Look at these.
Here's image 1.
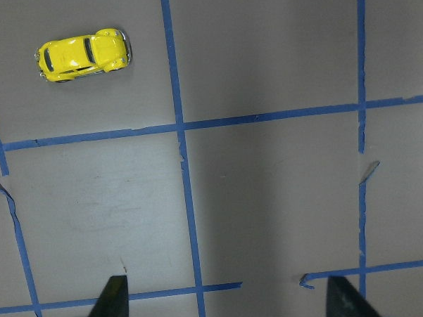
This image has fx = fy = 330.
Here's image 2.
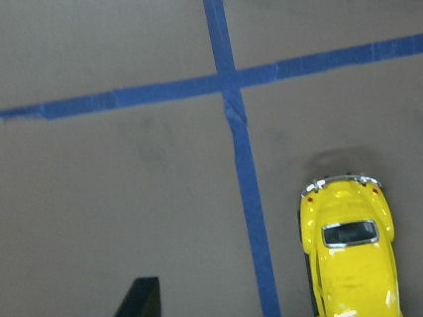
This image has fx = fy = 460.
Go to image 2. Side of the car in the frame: right.
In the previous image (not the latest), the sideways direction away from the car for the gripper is right.
